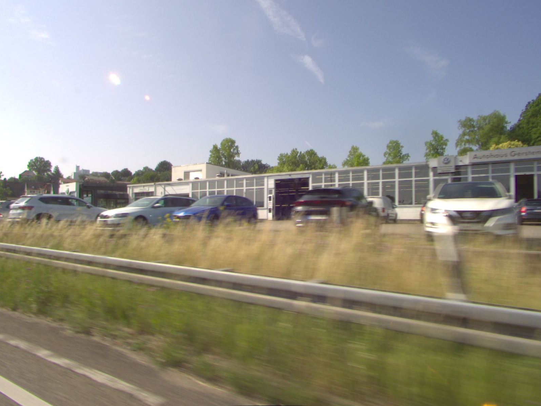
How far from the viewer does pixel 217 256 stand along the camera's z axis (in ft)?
16.1

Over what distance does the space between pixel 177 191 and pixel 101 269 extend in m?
36.5

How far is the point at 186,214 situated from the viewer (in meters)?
11.5

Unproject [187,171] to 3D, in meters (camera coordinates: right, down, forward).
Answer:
(-15.84, -5.72, 63.70)

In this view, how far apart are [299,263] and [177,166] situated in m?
63.4

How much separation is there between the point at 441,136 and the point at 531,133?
24900 millimetres

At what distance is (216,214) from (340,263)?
8.03m

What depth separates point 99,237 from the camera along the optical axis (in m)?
7.46

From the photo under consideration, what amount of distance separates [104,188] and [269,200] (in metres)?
24.6

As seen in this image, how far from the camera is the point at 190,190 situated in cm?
3841

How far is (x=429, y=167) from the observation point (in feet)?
83.5

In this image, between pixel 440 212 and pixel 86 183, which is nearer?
pixel 440 212

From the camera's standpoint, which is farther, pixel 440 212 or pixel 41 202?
pixel 41 202

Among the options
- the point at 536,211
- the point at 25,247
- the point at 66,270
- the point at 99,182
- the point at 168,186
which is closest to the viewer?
the point at 66,270

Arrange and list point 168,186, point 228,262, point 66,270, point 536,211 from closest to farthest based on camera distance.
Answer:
point 228,262 < point 66,270 < point 536,211 < point 168,186

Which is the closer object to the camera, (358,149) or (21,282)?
(21,282)

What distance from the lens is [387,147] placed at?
75397mm

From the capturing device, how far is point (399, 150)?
3014 inches

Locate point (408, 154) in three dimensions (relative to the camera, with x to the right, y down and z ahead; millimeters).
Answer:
(30584, -10383, 73680)

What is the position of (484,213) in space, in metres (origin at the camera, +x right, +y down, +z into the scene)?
(4.12, 0.20, 6.41)

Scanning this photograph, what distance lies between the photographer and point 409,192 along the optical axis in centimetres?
4818

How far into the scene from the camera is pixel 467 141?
237 feet

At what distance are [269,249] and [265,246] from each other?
0.33 ft
